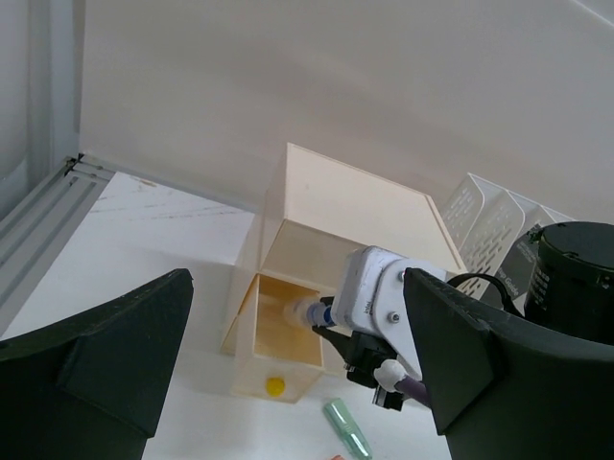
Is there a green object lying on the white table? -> Yes, there is.
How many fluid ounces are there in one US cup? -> 8 fluid ounces
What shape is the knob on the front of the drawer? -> The knob is round.
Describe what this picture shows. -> A robot gripper is at work by a small pale cabinet with an open drawer on a white table, with a green item lying nearby and a white basket behind.
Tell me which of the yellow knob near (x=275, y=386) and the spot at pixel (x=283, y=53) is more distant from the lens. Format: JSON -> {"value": "spot at pixel (x=283, y=53)"}
